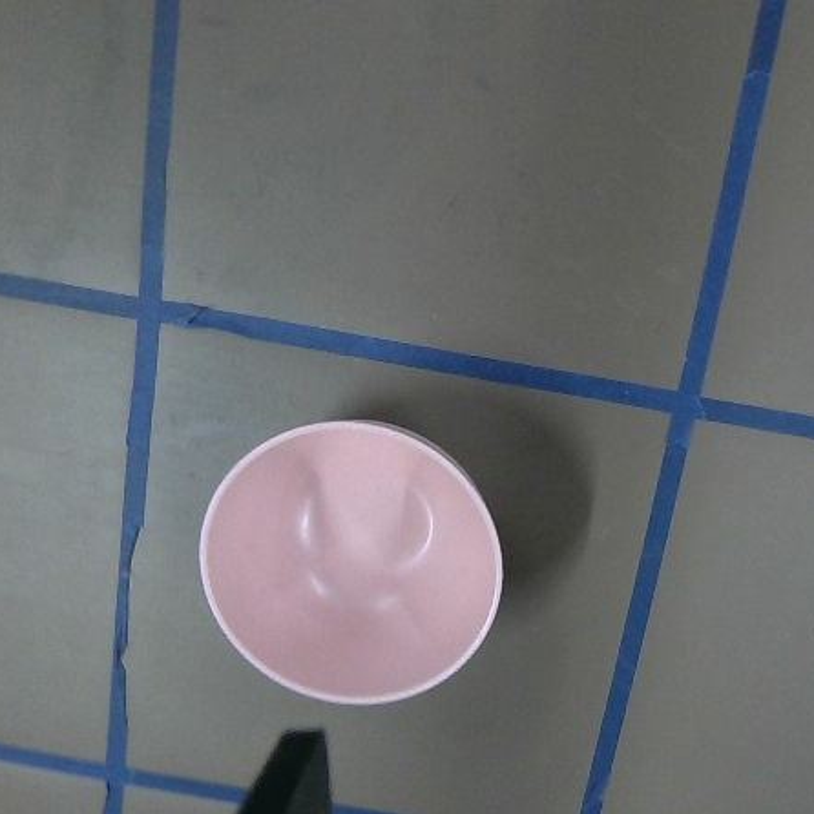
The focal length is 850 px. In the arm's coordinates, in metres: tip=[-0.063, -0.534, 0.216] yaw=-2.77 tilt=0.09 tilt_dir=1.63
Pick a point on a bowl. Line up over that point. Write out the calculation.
Bowl: at (351, 557)
Going straight down, the gripper lands at: (562, 477)
Gap right in the image ≈ -0.096 m
Gap up in the image ≈ -0.035 m
Image right, in the arm's axes = (cos(yaw), sin(yaw)) = (cos(-2.77), sin(-2.77)) = (-0.932, -0.363)
Image up, in the arm's axes = (-sin(yaw), cos(yaw)) = (0.363, -0.932)
Move = gap right · image right + gap up · image up = -0.096 · (-0.932, -0.363) + (-0.035) · (0.363, -0.932) = (0.077, 0.067) m
Goal = tip + move = (-0.063, -0.534) + (0.077, 0.067) = (0.014, -0.467) m
Distance to move = √(0.077² + 0.067²) = 0.102 m
Lined up already (within 0.02 m)? 0.102 ≥ 0.02, so no
